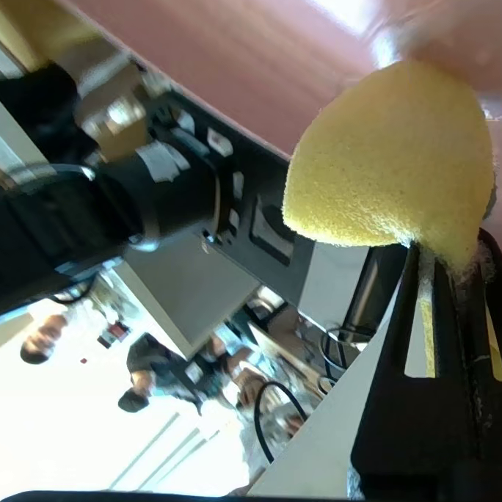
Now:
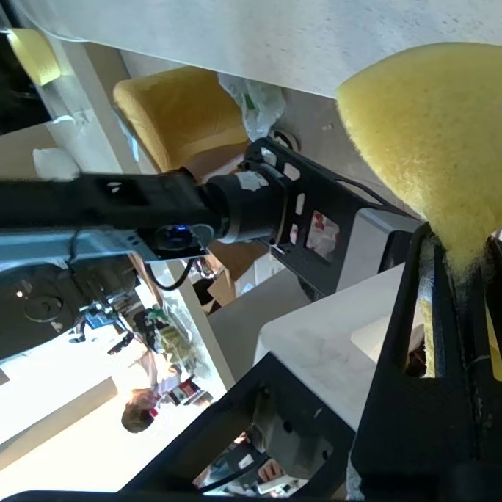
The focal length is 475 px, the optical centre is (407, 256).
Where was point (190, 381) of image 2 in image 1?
[119, 323]
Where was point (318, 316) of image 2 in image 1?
[320, 452]
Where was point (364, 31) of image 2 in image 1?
out of view
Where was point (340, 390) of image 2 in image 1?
out of view
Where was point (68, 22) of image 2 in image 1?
out of view
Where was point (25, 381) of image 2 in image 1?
out of view
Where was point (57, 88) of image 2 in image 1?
out of view
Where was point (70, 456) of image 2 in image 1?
out of view
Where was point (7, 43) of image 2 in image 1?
out of view
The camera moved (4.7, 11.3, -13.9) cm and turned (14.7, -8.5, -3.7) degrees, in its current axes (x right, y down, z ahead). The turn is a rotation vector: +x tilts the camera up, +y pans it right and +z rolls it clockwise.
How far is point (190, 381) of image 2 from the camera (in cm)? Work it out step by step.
In image 1: (119, 323)
Lens distortion: small
With the camera's turn undone = (119, 323) rotated by (-14.7, 8.5, 3.7) degrees = (186, 427)
Disparity in y = 427 − 381 = 46 px
Pixels from centre = 427 − 256 = 171 px
Depth = (focal length × move down − pixels from centre × move ahead) / disparity = (475 × 11.3 − 171 × (-13.9)) / 46 = (5367.5 − (-2376.9)) / 46 = 7744.4 / 46 = 168.4 cm
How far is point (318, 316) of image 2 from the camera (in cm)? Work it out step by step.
In image 1: (320, 452)
Lens distortion: small
With the camera's turn undone = (320, 452) rotated by (-14.7, 8.5, 3.7) degrees = (366, 605)
Disparity in y = 605 − 316 = 289 px
Pixels from centre = 605 − 256 = 349 px
Depth = (focal length × move down − pixels from centre × move ahead) / disparity = (475 × 11.3 − 349 × (-13.9)) / 289 = (5367.5 − (-4851.1)) / 289 = 10218.6 / 289 = 35.4 cm
